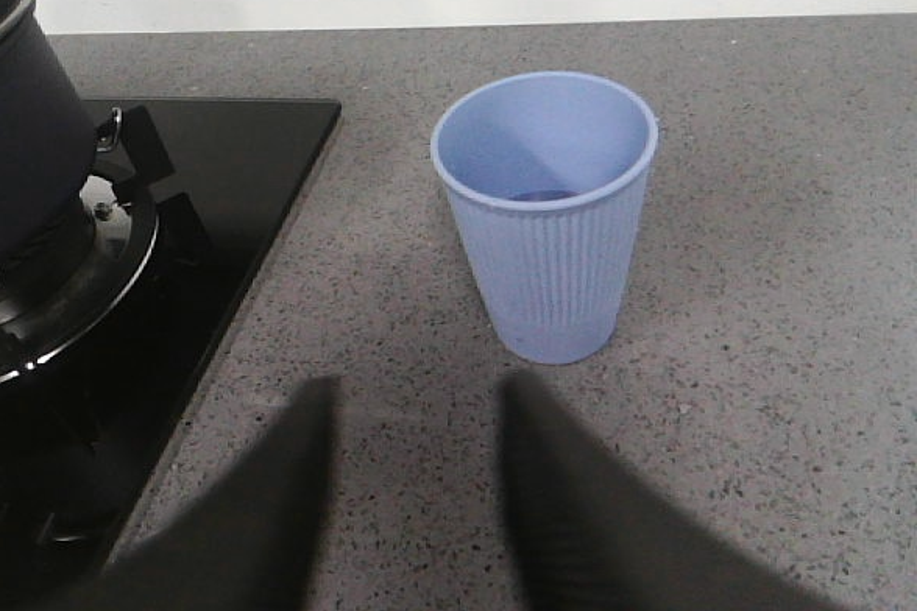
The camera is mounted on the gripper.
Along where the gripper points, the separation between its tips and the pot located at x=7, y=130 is 22.1 cm.
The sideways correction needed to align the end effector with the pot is 17.7 cm to the left.
